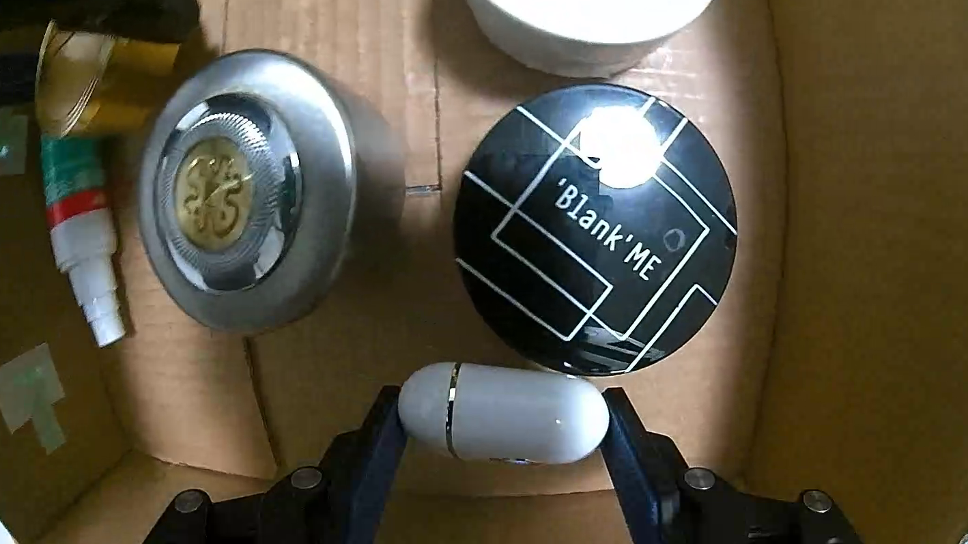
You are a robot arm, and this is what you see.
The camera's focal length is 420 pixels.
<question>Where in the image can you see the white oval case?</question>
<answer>(500,420)</answer>
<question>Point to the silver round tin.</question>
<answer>(245,189)</answer>
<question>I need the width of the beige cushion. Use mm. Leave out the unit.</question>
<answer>not in this picture</answer>
